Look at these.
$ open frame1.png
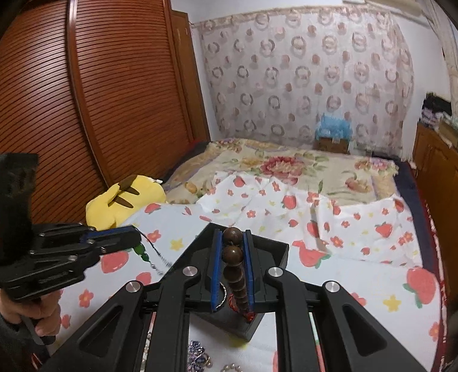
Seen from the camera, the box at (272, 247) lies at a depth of 234 mm.
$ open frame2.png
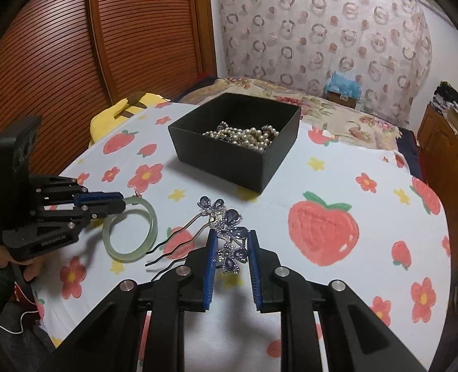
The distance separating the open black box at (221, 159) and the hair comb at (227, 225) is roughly 88 mm.
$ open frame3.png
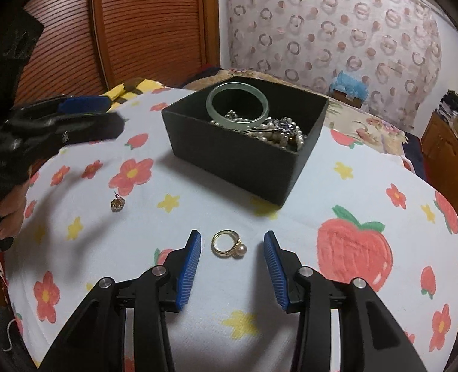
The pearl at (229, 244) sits 130 mm from the camera.
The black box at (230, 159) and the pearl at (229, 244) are 65 mm apart.
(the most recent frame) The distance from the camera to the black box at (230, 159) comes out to 145 mm.
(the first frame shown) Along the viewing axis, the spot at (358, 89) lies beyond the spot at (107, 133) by 528 mm.
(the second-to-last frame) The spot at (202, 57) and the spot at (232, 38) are 990 mm apart.
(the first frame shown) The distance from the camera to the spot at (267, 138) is 2087 mm.
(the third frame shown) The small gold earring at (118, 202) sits 156 mm from the camera.
